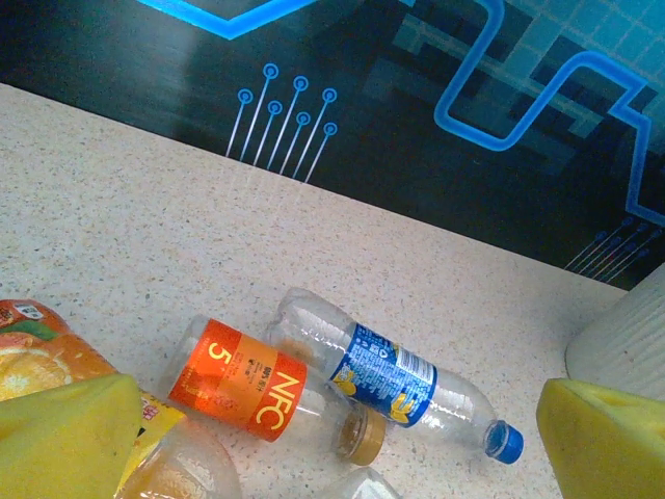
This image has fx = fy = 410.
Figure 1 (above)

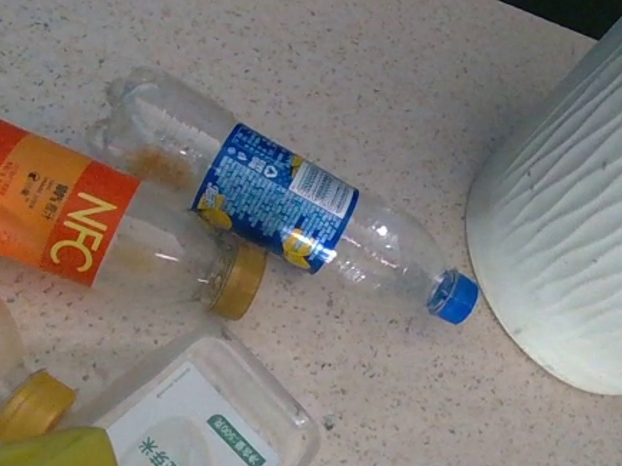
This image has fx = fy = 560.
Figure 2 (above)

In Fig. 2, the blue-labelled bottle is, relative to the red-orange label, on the right.
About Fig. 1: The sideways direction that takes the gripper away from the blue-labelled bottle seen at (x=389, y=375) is left.
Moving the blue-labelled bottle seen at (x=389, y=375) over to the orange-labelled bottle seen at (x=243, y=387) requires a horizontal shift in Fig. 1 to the left.
